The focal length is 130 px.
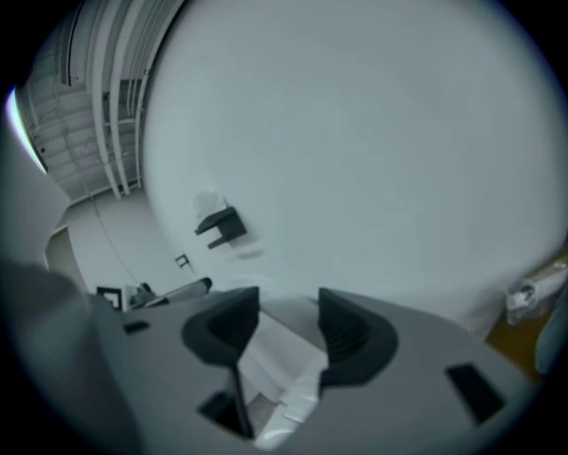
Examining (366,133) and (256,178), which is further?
(256,178)

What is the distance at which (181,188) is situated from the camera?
0.59 metres

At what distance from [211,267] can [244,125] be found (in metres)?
0.82

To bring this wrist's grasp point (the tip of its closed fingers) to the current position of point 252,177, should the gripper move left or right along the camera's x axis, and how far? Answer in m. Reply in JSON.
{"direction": "left", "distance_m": 0.078}

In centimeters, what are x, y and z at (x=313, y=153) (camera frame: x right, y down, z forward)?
(5.0, -12.9, 22.7)

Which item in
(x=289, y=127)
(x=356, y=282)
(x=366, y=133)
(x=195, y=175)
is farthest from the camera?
(x=195, y=175)

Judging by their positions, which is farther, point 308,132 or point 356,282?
point 356,282

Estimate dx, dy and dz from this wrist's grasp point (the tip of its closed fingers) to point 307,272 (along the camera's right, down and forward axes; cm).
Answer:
(6.5, 8.2, 24.7)

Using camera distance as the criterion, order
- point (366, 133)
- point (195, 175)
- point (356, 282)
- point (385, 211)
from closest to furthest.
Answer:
1. point (366, 133)
2. point (385, 211)
3. point (356, 282)
4. point (195, 175)

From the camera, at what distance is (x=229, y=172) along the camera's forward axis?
35.7 centimetres

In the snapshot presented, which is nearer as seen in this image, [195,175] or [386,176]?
[386,176]

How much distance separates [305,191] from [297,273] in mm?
236

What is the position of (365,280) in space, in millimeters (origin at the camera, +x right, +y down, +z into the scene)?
(184, 133, 272)

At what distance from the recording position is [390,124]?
14.6 cm

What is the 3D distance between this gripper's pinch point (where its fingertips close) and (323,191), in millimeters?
198

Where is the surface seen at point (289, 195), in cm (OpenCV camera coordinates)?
(0.7, -6.0, 28.8)

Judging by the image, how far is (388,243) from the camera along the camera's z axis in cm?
21.8

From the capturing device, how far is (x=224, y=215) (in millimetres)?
371

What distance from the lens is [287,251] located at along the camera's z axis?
0.36 meters

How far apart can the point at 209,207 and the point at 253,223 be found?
15.9 centimetres

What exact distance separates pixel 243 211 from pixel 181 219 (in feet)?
2.22

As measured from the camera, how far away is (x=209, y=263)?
0.77m

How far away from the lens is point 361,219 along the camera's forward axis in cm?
23.0

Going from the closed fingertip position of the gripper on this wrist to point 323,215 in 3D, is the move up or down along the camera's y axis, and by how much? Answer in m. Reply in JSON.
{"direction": "up", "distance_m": 0.069}

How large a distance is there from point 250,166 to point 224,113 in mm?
182

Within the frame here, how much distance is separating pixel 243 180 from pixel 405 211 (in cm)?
36.7

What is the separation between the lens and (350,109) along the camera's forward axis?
0.544 feet
